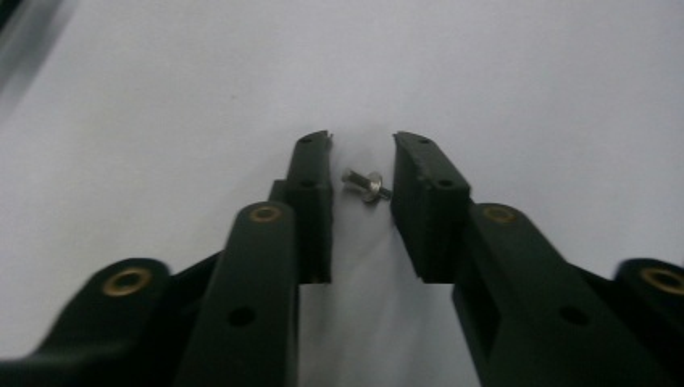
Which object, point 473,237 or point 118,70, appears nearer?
point 473,237

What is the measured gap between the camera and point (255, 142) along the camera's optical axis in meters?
0.11

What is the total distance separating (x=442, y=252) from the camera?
7.6 centimetres

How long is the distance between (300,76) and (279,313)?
0.266ft

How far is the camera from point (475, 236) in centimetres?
6.7

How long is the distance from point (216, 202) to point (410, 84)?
2.80 inches

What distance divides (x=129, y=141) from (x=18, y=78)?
0.125 feet

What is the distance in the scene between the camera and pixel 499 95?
0.12 meters

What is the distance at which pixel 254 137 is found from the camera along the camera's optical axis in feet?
0.35

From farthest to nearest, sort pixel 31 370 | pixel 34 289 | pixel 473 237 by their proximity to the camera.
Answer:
pixel 34 289 > pixel 473 237 > pixel 31 370

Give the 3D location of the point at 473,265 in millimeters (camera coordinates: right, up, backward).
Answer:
(26, -14, -68)

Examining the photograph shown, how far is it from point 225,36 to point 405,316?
0.10 m

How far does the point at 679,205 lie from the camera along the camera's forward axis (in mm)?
115

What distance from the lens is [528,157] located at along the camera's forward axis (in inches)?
4.45

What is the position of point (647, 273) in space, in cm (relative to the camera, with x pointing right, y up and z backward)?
(5.1, -1.3, -5.8)

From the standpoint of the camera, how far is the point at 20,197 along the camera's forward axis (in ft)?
0.33

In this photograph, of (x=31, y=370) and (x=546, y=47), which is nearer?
(x=31, y=370)

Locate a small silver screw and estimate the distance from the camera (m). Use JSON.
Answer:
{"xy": [367, 184], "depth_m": 0.104}
